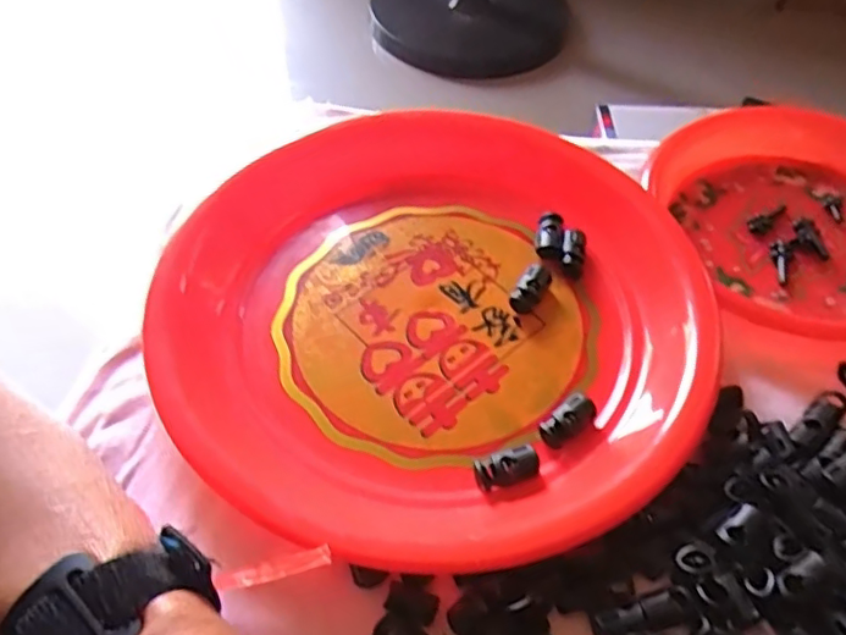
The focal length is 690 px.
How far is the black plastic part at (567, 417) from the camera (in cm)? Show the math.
Opposite edges: (544, 443), (591, 399)
True size ~ 2.8 cm
Size in pixels = sqrt((591 - 544)**2 + (443 - 399)**2) = 64 px
Distance from the camera = focal length * true size / size in pixels = 690 * 2.8 / 64 = 30.2 cm
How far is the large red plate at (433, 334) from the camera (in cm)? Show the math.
Opposite edges: (140, 334), (720, 334)
True size ~ 28.2 cm
Size in pixels = 720 - 140 = 580 px
Distance from the camera = focal length * true size / size in pixels = 690 * 28.2 / 580 = 33.5 cm
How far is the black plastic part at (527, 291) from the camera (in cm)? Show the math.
Opposite edges: (546, 264), (515, 312)
True size ~ 2.9 cm
Size in pixels = sqrt((546 - 515)**2 + (312 - 264)**2) = 57 px
Distance from the camera = focal length * true size / size in pixels = 690 * 2.9 / 57 = 35.1 cm
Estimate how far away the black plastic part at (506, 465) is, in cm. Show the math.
Opposite edges: (475, 478), (538, 457)
True size ~ 2.8 cm
Size in pixels = sqrt((538 - 475)**2 + (478 - 457)**2) = 66 px
Distance from the camera = focal length * true size / size in pixels = 690 * 2.8 / 66 = 29.3 cm
